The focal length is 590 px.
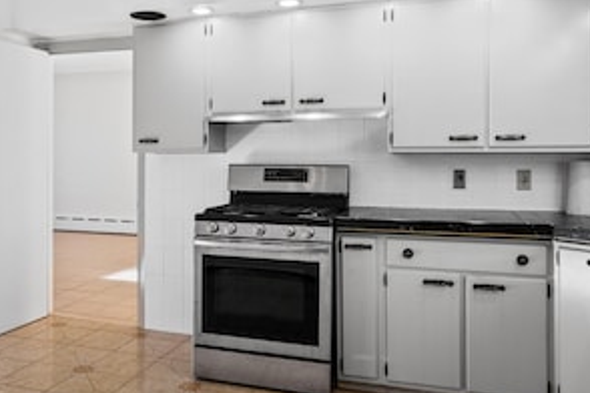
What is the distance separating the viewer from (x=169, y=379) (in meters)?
3.31

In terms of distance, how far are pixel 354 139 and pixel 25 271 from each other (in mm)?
2561

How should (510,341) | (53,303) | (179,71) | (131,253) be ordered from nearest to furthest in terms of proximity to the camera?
(510,341) → (179,71) → (53,303) → (131,253)

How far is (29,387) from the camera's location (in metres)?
3.08

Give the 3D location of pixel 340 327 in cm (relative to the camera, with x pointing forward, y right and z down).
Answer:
(325, 22, 70)

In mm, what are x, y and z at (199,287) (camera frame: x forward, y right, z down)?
(3334, -558, 515)

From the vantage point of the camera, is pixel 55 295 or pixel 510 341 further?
pixel 55 295

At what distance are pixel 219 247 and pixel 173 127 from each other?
2.88 feet

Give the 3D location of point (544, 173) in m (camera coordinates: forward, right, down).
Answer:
(3.57, 1.39, -0.14)

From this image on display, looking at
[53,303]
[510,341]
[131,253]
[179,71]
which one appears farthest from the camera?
[131,253]

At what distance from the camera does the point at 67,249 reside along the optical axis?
24.5 ft

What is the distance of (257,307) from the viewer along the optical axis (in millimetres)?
3271

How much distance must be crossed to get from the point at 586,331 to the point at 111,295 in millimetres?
3732

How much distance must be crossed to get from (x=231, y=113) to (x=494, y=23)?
1.53m

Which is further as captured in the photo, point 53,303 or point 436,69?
point 53,303

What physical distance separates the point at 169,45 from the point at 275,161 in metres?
1.03

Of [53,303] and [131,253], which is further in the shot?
[131,253]

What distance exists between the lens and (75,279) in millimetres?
5763

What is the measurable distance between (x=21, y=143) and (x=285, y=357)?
2437 mm

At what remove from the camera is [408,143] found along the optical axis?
3.37 m

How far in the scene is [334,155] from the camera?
3806 mm

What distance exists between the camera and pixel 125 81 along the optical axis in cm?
877

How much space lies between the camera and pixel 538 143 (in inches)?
127
